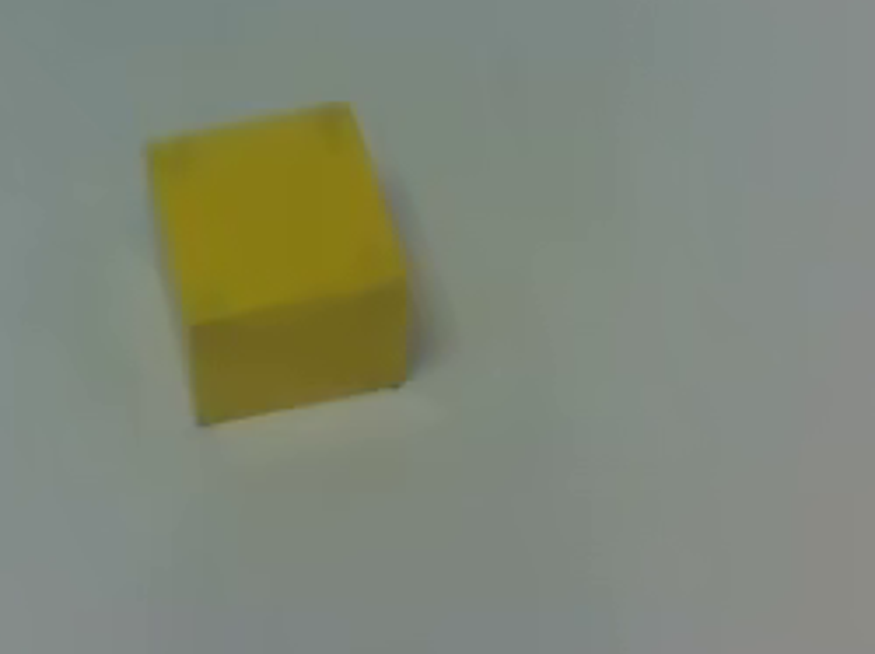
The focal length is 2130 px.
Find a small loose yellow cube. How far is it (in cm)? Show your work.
Position in the image: (274, 264)
Opposite edges: (259, 120), (313, 402)
Apparent size = √((313 − 259)² + (402 − 120)²) = 287 px
Actual size ≈ 5.3 cm
Distance = focal length × actual size ÷ apparent size = 2130 × 5.3 ÷ 287 = 39.3 cm
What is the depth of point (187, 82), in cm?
44.8
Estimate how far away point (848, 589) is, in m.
0.371
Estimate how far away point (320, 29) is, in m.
0.455
